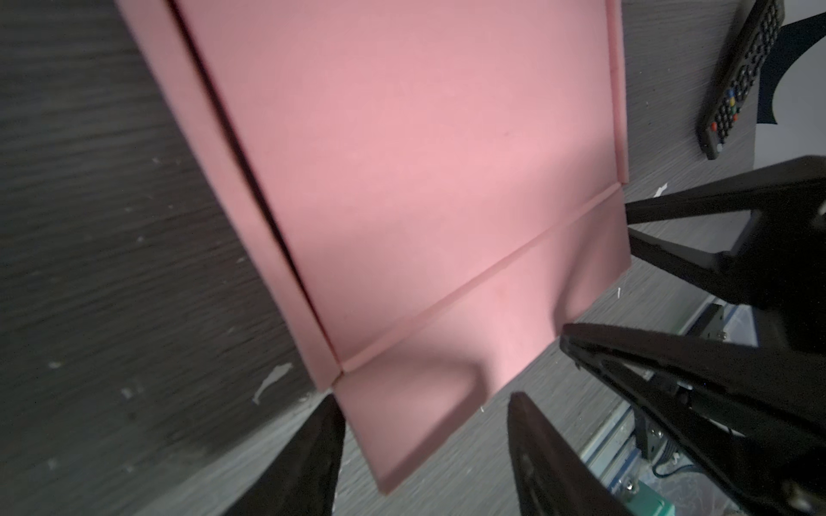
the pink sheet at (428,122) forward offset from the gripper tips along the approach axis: 2.1 centimetres
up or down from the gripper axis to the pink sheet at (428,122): up
